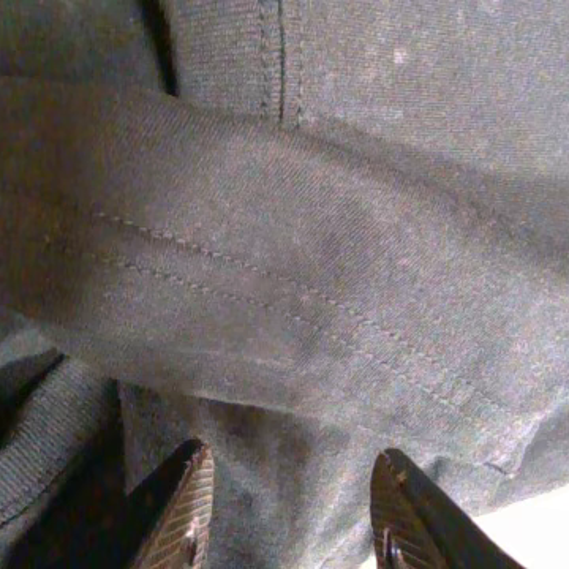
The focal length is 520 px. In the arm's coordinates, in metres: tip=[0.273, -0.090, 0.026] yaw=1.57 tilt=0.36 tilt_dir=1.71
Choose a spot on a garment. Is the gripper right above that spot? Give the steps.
Garment: pixel (520, 179)
Spot straight below the gripper: (257, 400)
Gap right in the picture: about 0.079 m
Gap up in the picture: about 0.041 m
Picture right, in the arm's axes = (cos(yaw), sin(yaw)) = (cos(1.57), sin(1.57)) = (0.001, 1.000)
Picture up, in the arm's axes = (-sin(yaw), cos(yaw)) = (-1.000, 0.001)
Move = gap right * picture right + gap up * picture up = 0.079 * (0.001, 1.000) + 0.041 * (-1.000, 0.001) = (-0.041, 0.079) m
Target = tip + move = (0.273, -0.090) + (-0.041, 0.079) = (0.232, -0.011) m
Length of the move = sqrt((-0.041)^2 + 0.079^2) = 0.089 m
Lined up (within 0.02 m)? 0.089 >= 0.02, so no
